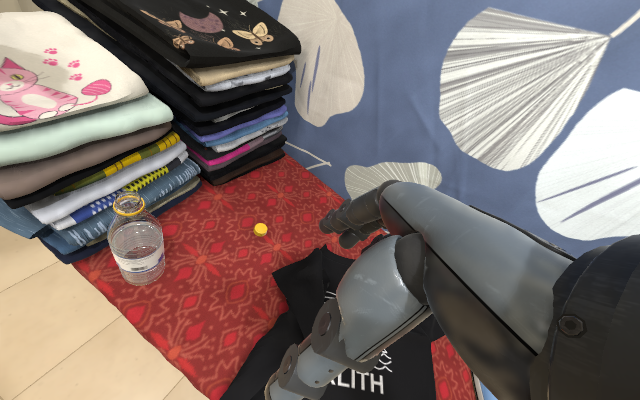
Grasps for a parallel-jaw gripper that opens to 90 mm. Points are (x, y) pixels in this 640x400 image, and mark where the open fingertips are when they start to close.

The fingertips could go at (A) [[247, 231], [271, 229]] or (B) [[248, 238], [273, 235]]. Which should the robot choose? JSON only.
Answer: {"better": "A", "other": "slips"}

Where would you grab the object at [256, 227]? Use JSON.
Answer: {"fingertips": [[249, 225], [271, 234]]}

